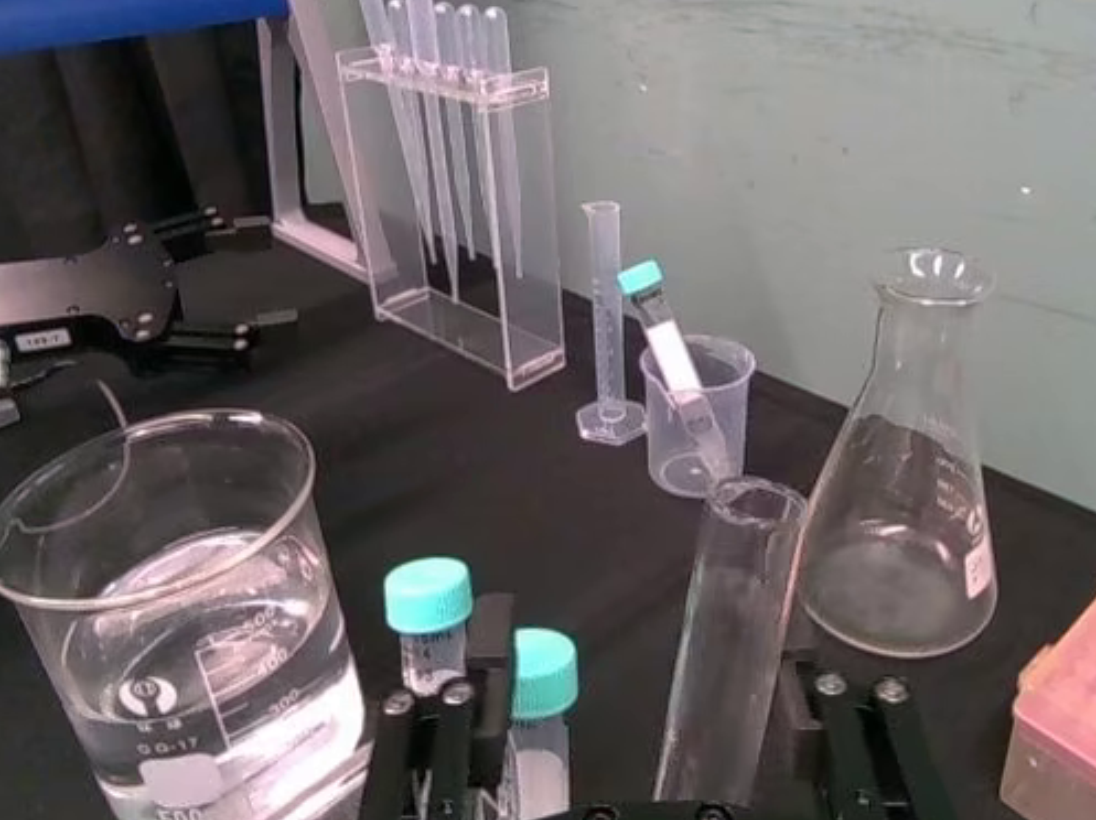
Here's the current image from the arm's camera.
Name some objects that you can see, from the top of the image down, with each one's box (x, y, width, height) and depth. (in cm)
clear test tube rack: [337, 46, 228, 344], 52.0 cm
clear graduated cylinder: [576, 201, 70, 244], 49.2 cm
glass beaker: [798, 249, 199, 408], 33.8 cm
clear plastic cup: [640, 335, 116, 163], 43.4 cm
clear glass cylinder: [653, 476, 152, 329], 16.1 cm

